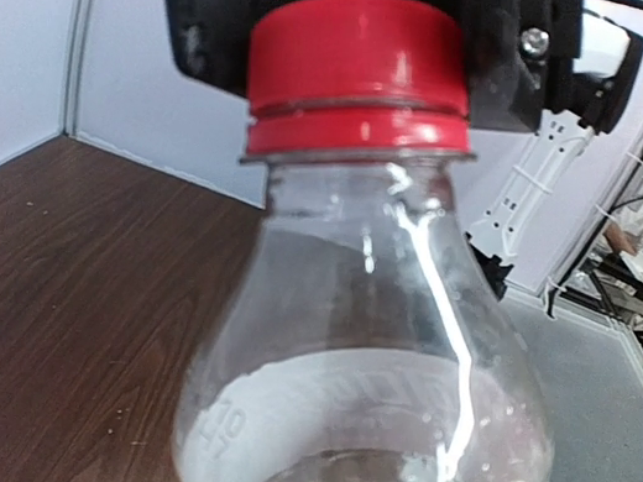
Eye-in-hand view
Which of point 270,380 and point 8,410 is the camera farther from? Answer in JSON.
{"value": "point 8,410"}
What is the distance between point 559,430 and point 590,427, measured point to point? Answer in inches. Answer in JSON.
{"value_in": 2.9}
With point 590,427 as zero, what's the depth of point 636,225? Answer in inches. Answer in JSON.
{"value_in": 22.9}
Where along the depth axis is point 149,274, counting from the camera? Answer in inches. Answer in JSON.
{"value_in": 18.8}
Say the depth of point 559,430. Answer in inches. Answer in JSON.
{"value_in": 17.7}
